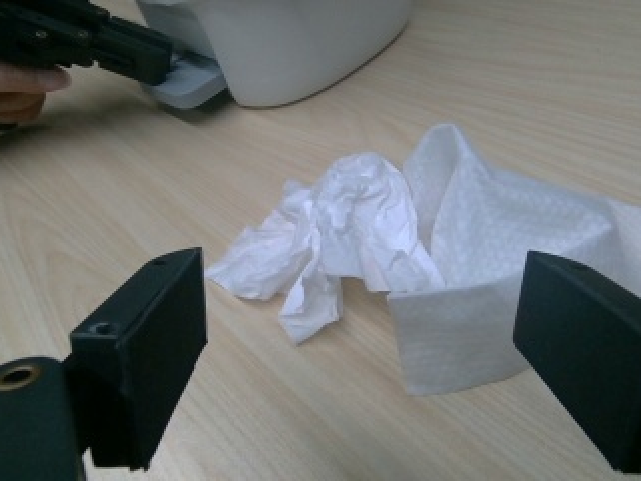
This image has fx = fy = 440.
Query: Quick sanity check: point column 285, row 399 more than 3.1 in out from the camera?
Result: yes
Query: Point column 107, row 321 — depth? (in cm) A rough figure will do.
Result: 7 cm
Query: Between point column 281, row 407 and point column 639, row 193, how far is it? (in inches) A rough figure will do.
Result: 7 in
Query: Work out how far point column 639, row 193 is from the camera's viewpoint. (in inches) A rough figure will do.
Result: 8 in
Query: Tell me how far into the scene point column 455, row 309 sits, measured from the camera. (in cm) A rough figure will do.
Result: 14 cm
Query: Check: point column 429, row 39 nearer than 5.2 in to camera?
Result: no
